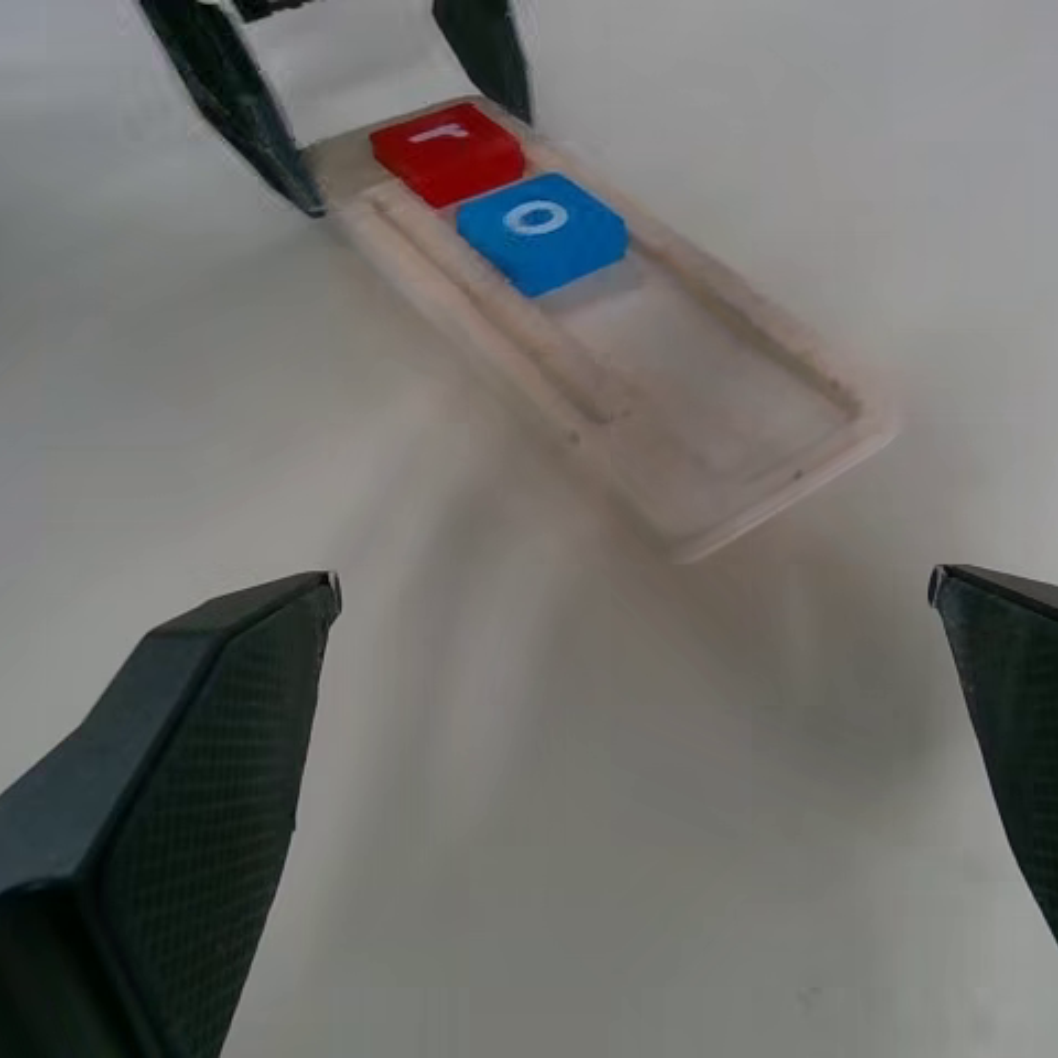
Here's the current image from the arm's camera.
Can you estimate how wide the blue block actually is? Roughly is fine. Write numbers in words.

four centimetres

